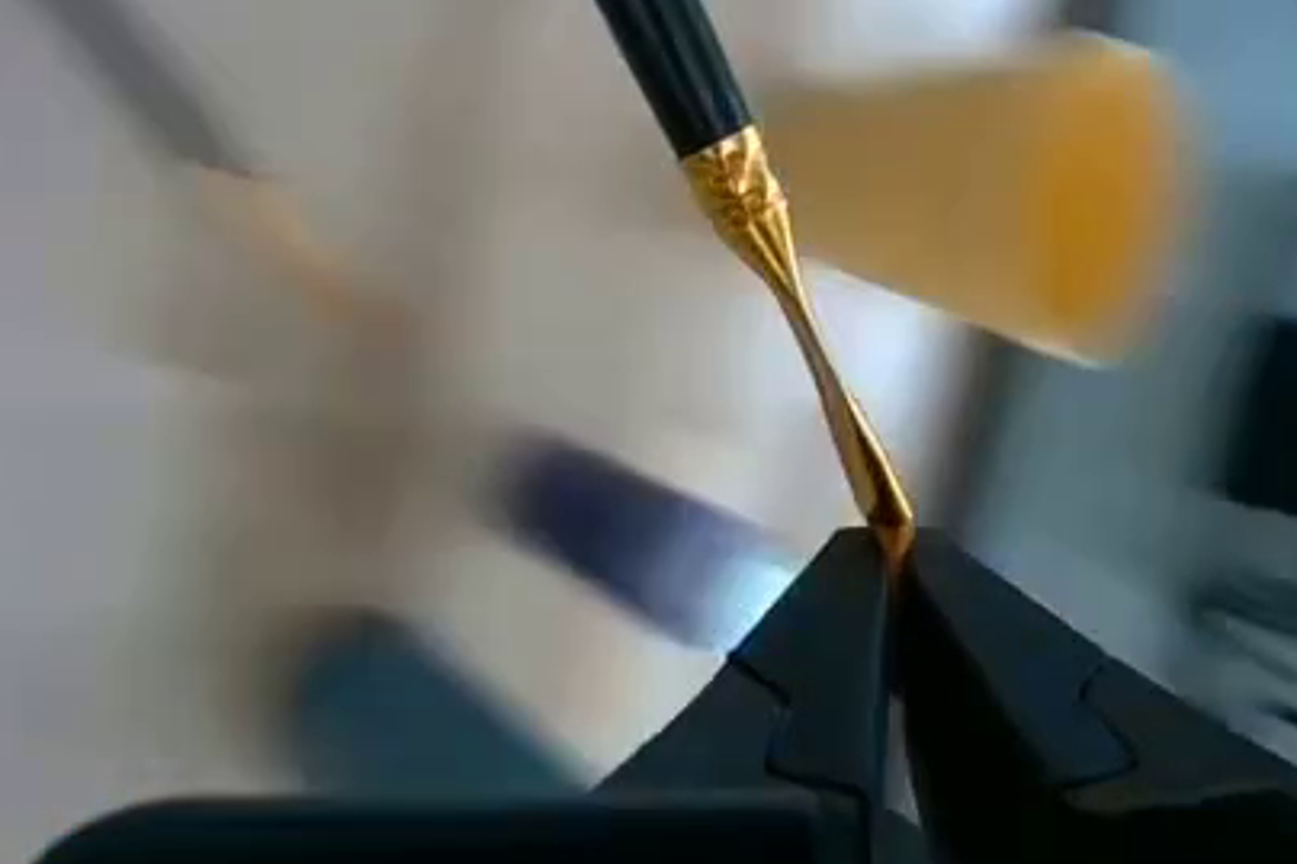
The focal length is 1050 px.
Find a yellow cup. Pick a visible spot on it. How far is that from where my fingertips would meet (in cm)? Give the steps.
Where the fingertips would meet: pixel (911, 581), depth ≈ 10.9 cm
Yellow cup: pixel (983, 175), depth ≈ 25.6 cm
Forward = object depth - fingertip depth = 25.6 - 10.9 = 14.7 cm
Right of the fingertips ≈ 3.2 cm
Down from the fingertips ≈ -7.4 cm
Straight-line distance = √(forward² + right² + down²) = √(14.7² + 3.2² + (-7.4)²) = 16.8 cm
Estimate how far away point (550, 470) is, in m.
0.285
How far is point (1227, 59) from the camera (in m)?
2.260
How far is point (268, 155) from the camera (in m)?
0.230
